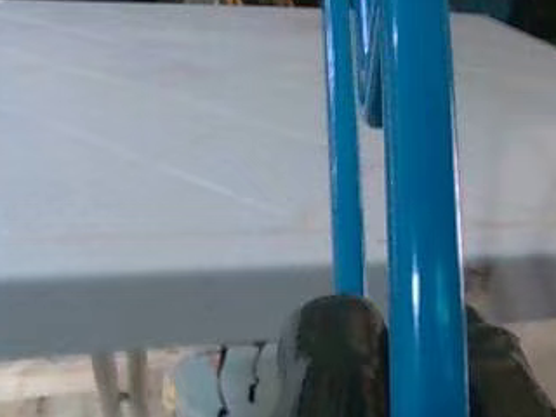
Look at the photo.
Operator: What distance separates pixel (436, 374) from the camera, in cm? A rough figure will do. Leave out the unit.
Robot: 6
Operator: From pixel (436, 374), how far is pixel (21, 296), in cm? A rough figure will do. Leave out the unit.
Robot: 26
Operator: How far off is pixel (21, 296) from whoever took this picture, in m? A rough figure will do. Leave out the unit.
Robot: 0.29
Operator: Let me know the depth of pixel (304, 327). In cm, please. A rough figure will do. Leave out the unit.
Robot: 8
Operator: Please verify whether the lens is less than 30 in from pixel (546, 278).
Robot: yes
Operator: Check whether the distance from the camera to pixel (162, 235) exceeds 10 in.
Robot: yes
